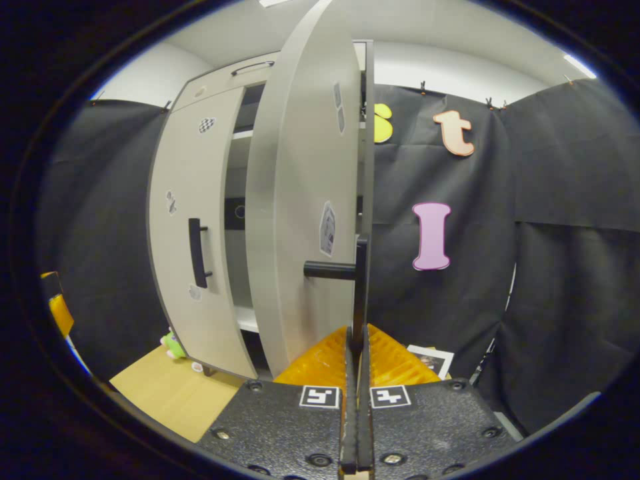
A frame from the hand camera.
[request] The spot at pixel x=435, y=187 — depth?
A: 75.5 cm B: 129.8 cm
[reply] A
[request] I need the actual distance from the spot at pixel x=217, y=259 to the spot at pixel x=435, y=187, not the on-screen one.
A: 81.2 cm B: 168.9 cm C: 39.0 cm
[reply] A
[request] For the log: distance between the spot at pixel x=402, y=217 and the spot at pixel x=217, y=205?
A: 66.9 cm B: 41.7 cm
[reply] A
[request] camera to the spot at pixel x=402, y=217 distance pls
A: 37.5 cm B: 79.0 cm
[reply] B
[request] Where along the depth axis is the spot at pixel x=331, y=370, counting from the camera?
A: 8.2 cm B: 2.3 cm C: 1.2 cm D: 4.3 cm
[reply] A
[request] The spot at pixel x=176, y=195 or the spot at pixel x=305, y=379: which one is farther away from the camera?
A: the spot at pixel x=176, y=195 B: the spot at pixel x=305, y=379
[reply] A
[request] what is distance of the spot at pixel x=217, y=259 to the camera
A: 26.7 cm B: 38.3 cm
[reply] B
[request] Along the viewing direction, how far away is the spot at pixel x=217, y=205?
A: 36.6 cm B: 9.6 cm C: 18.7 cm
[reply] A
